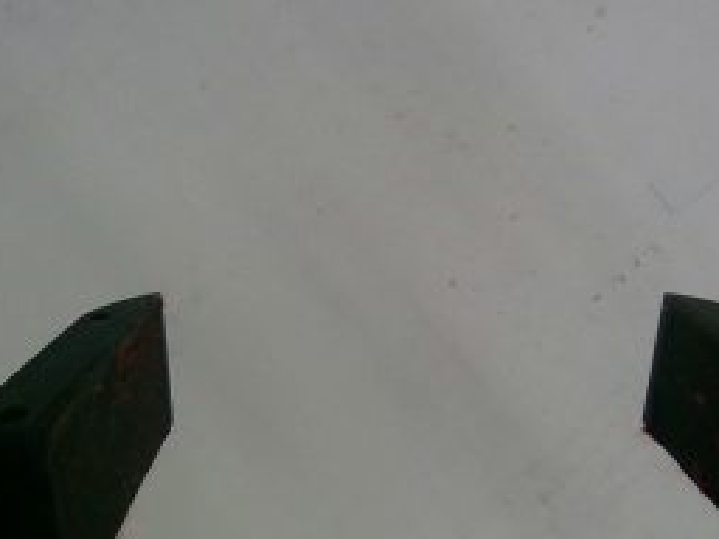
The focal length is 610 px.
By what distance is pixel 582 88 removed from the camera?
0.235m

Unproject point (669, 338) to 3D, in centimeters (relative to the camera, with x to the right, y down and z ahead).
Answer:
(4.7, 1.0, 9.2)

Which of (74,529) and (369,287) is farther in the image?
(369,287)

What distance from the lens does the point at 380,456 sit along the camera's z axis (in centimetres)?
22.6

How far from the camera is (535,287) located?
0.760 feet

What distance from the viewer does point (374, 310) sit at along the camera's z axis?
0.228 m

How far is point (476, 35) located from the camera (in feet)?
0.767

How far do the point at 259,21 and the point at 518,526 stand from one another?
214mm

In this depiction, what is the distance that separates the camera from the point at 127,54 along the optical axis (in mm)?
227

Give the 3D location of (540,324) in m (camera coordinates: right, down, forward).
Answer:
(0.068, 0.021, 0.231)

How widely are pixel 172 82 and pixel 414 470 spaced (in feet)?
0.559

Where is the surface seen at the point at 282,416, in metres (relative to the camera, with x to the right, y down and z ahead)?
(-0.029, 0.055, 0.225)

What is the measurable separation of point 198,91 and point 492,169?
0.114m

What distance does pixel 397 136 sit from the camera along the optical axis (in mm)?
231

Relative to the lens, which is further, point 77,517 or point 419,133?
point 419,133

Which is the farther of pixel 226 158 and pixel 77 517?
pixel 226 158

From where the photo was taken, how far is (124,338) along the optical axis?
3.38 inches

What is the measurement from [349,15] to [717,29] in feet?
0.464

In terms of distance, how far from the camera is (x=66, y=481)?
0.068 m

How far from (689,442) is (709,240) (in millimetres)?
175

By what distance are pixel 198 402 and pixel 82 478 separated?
156 mm
